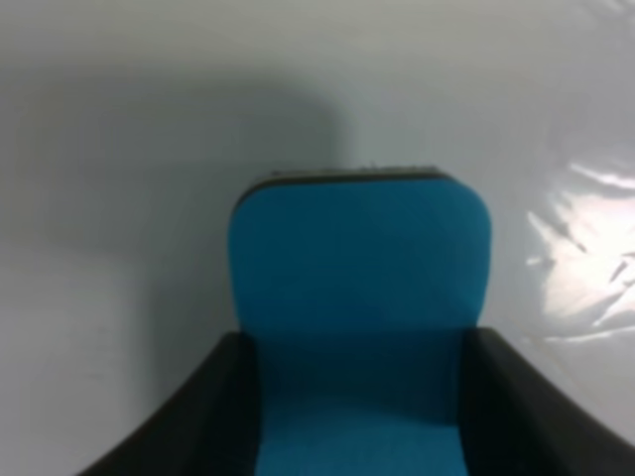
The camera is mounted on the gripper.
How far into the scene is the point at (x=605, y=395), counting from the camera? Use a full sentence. Looking through the camera, the point at (x=605, y=395) is about 16.7 cm away.
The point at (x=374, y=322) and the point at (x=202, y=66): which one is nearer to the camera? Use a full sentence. The nearer to the camera, of the point at (x=374, y=322) and the point at (x=202, y=66), is the point at (x=374, y=322).
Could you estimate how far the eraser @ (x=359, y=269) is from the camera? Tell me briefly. The depth of the eraser @ (x=359, y=269) is 11.0 cm.
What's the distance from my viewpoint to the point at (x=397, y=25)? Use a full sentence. From the lens, the point at (x=397, y=25) is about 14.4 cm away.
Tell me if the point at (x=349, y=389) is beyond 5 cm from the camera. yes
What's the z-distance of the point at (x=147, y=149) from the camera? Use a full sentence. The camera sees the point at (x=147, y=149) at a depth of 14.6 cm.
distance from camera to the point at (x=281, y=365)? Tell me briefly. The point at (x=281, y=365) is at a depth of 11.6 cm.
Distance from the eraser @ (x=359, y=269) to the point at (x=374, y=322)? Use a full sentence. The segment joining the point at (x=374, y=322) and the eraser @ (x=359, y=269) has a length of 1.1 cm.
